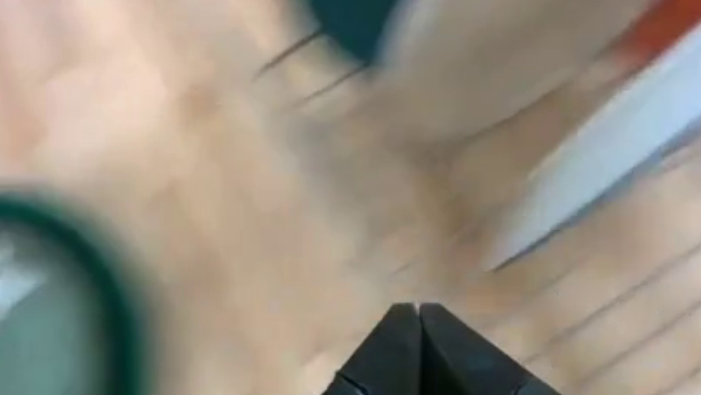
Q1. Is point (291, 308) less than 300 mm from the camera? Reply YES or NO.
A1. NO

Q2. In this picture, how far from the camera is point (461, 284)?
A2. 345 mm

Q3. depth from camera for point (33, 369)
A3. 341 mm

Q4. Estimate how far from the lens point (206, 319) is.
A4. 359 mm

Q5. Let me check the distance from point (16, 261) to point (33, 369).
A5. 70 mm

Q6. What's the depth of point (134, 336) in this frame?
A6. 338 mm

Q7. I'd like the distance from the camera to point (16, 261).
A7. 366 mm

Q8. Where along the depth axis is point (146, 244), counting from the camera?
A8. 384 mm

